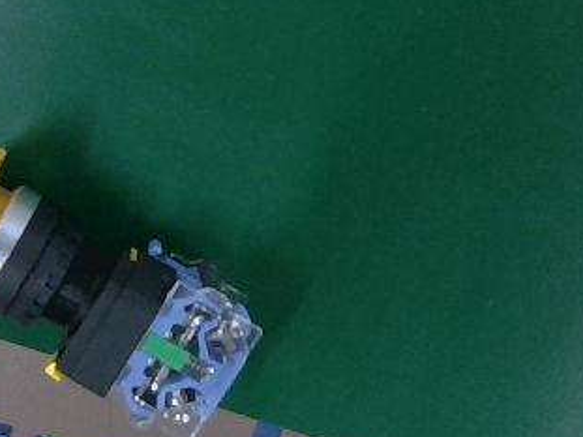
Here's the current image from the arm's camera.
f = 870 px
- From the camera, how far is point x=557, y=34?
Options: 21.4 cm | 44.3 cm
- 21.4 cm
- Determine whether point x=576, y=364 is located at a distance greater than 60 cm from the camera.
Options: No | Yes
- No
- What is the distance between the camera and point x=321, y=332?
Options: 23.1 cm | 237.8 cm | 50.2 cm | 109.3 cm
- 23.1 cm
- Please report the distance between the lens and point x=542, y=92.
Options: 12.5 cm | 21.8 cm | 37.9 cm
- 21.8 cm
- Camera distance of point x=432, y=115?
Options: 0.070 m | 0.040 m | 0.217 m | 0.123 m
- 0.217 m
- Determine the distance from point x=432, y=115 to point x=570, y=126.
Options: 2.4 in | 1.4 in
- 1.4 in
